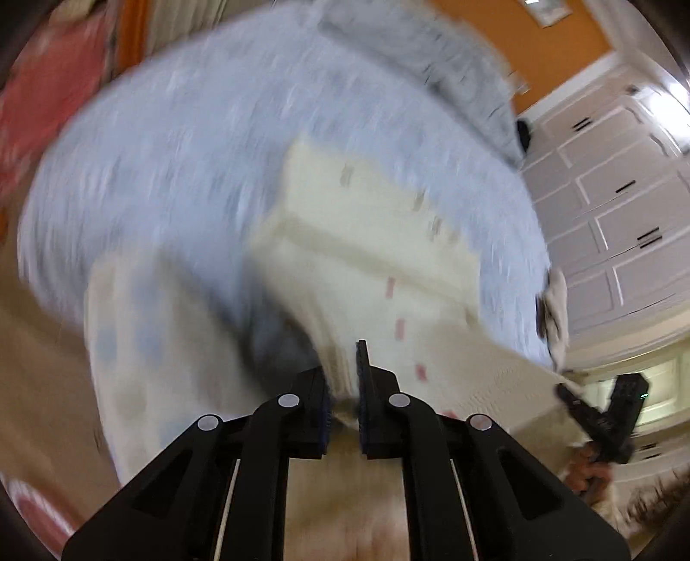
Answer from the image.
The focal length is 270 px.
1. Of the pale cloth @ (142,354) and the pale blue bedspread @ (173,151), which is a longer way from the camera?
The pale blue bedspread
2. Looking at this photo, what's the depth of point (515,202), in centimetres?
103.6 cm
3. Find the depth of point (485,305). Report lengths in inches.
22.8 in
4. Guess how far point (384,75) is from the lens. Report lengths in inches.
31.7 in
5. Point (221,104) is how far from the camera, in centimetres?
38.2 cm
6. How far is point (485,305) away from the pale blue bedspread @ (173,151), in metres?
0.709 m
